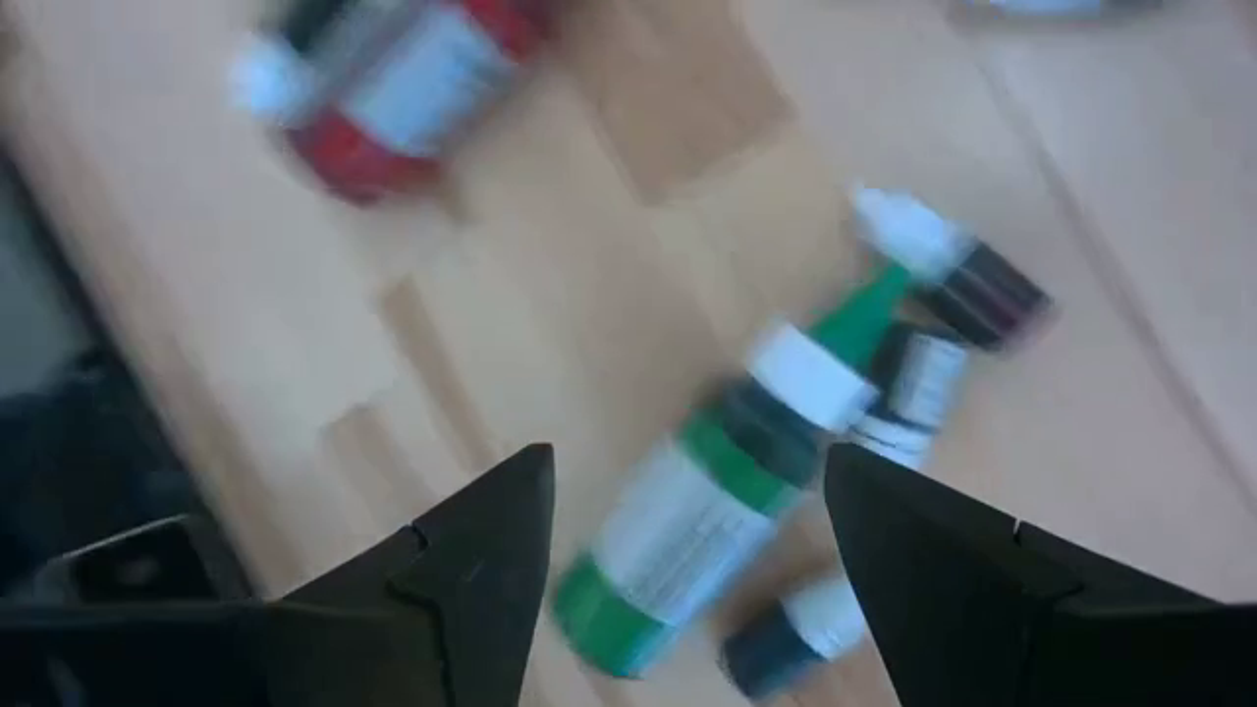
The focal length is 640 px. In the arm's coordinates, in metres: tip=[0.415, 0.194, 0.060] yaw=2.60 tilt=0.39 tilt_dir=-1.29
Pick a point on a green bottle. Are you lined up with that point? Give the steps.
Green bottle: pixel (727, 474)
Going straight down, the gripper lands at: (725, 423)
Error right in the picture ~ 0.001 m
Error up in the picture ~ -0.011 m
Picture right, in the arm's axes = (cos(yaw), sin(yaw)) = (cos(2.60), sin(2.60)) = (-0.857, 0.516)
Picture up, in the arm's axes = (-sin(yaw), cos(yaw)) = (-0.516, -0.857)
Move = error right * picture right + error up * picture up = 0.001 * (-0.857, 0.516) + (-0.011) * (-0.516, -0.857) = (0.005, 0.010) m
Goal = tip + move = (0.415, 0.194) + (0.005, 0.010) = (0.420, 0.204) m
Distance to move = sqrt(0.005**2 + 0.010**2) = 0.011 m
Lined up (within 0.02 m)? 0.011 < 0.02, so yes
